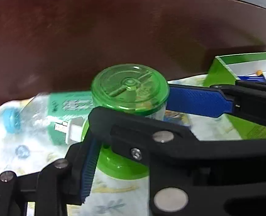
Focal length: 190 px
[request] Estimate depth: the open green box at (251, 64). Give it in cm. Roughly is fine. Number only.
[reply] 36
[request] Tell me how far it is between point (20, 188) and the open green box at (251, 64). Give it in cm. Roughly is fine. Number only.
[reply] 46
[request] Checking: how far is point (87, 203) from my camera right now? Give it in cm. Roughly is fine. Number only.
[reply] 18
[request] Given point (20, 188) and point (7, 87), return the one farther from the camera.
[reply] point (7, 87)
